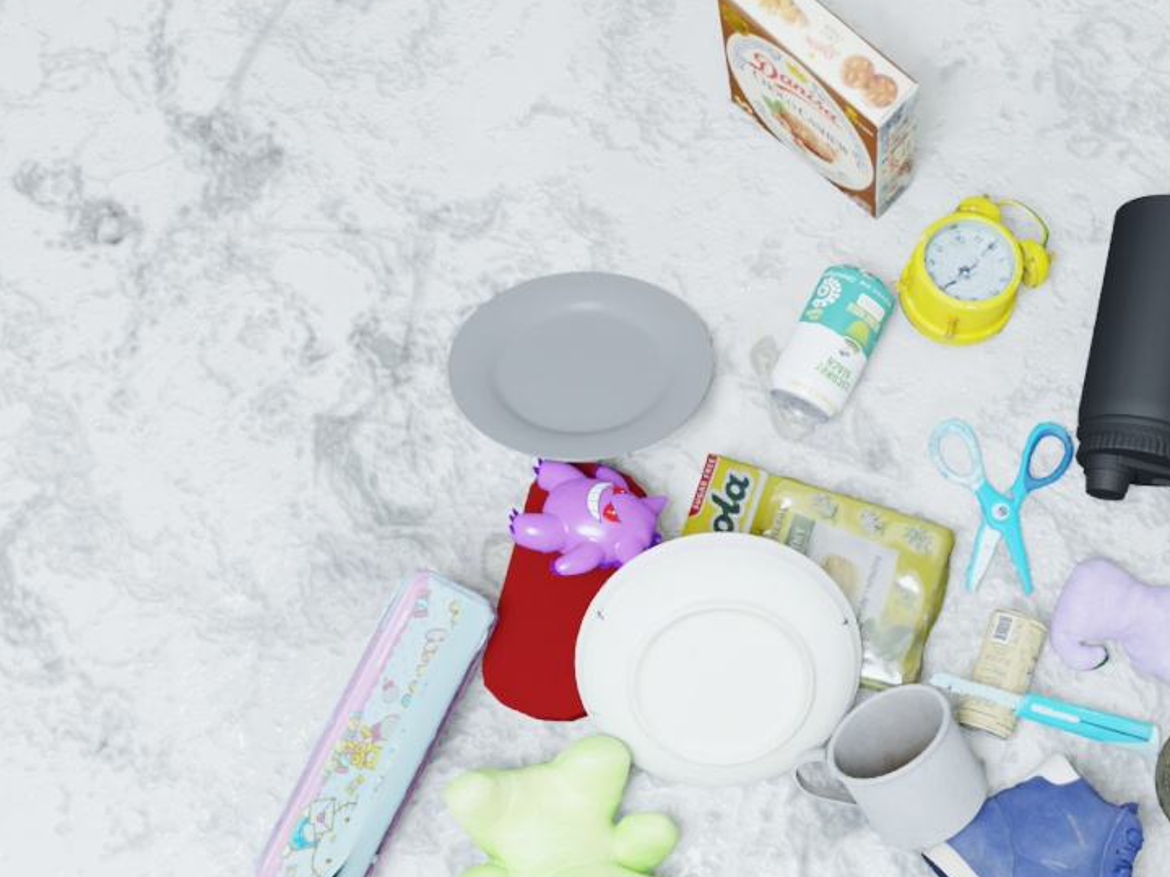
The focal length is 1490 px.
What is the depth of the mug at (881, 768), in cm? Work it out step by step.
Opposite edges: (846, 715), (970, 823)
True span parallel to the image plane ≈ 10.4 cm
Span in pixels = sqrt((970 - 846)^2 + (823 - 715)^2) = 164 px
Distance = focal length * true span / span in pixels = 1490 * 10.4 / 164 = 94.5 cm
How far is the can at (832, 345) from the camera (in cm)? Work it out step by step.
Opposite edges: (867, 273), (795, 415)
True span parallel to the image plane ≈ 11.0 cm
Span in pixels = sqrt((867 - 795)^2 + (415 - 273)^2) = 159 px
Distance = focal length * true span / span in pixels = 1490 * 11.0 / 159 = 103.1 cm
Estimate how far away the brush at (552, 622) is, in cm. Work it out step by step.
Opposite edges: (556, 555), (517, 711)
True span parallel to the image plane ≈ 10.8 cm
Span in pixels = sqrt((556 - 517)^2 + (711 - 555)^2) = 161 px
Distance = focal length * true span / span in pixels = 1490 * 10.8 / 161 = 100.0 cm
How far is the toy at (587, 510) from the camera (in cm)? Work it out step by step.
Opposite edges: (509, 517), (658, 516)
True span parallel to the image plane ≈ 9.5 cm
Span in pixels = sqrt((658 - 509)^2 + (517 - 516)^2) = 149 px
Distance = focal length * true span / span in pixels = 1490 * 9.5 / 149 = 95.0 cm
